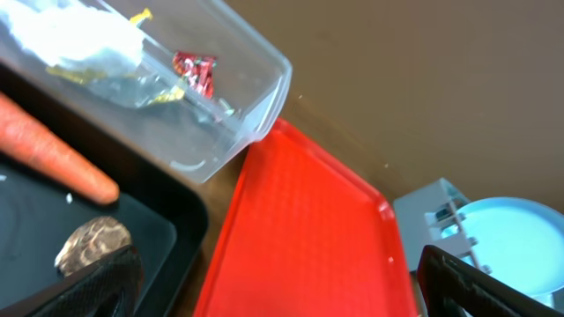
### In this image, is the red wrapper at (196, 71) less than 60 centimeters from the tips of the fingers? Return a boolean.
true

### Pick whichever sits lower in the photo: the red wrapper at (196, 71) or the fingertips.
the fingertips

